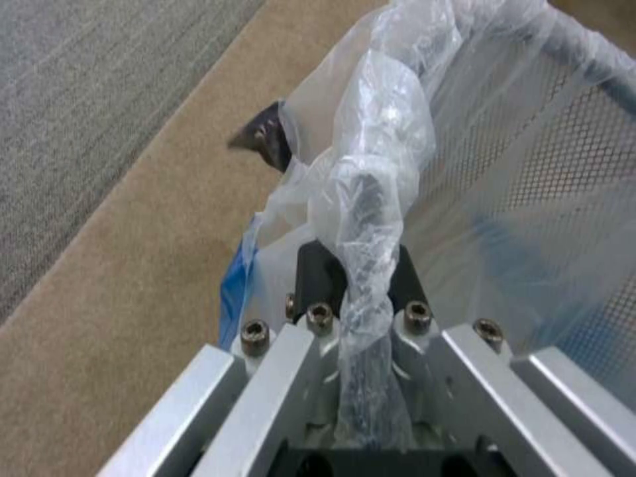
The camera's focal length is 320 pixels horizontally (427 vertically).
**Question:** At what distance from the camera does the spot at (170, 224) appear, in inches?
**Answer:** 17.8 inches

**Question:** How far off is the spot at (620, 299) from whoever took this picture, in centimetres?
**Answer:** 19.3 centimetres

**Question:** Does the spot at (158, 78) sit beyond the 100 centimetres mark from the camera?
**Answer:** nope

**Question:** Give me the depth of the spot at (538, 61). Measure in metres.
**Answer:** 0.156 metres

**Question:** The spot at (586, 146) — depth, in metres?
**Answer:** 0.176 metres

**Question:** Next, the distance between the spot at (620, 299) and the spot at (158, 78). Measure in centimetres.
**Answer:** 65.5 centimetres

